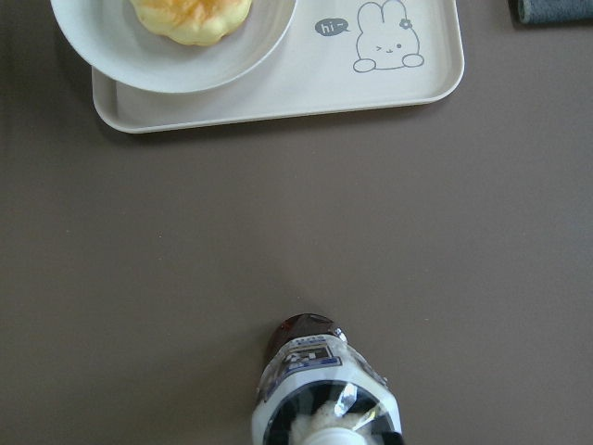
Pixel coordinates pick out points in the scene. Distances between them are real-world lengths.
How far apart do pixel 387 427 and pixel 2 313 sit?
32.6 centimetres

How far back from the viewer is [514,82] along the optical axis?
36.1cm

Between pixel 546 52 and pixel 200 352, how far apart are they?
0.382m

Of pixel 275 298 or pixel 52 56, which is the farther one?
pixel 52 56

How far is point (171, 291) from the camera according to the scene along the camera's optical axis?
34.6 cm

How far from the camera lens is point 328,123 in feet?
1.181

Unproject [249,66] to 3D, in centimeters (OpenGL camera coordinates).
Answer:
(-3.8, 12.3, -34.1)

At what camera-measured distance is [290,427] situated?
172mm

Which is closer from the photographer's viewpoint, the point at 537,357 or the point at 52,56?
the point at 537,357

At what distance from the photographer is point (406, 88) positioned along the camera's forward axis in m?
0.360

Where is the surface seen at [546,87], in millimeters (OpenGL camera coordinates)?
(210, 113, -360)

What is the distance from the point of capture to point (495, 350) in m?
0.338

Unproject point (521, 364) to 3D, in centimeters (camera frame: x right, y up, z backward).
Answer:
(17.6, -11.3, -33.6)

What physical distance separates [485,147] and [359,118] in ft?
0.351

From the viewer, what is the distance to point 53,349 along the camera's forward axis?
1.124 feet

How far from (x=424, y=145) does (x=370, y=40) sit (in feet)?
0.333

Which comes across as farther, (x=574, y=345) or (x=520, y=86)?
(x=520, y=86)

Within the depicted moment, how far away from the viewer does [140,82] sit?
0.336 m

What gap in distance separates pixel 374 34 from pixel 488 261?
21.2cm

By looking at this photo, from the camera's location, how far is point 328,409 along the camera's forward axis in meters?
0.172

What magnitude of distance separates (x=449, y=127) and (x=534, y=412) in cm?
23.5
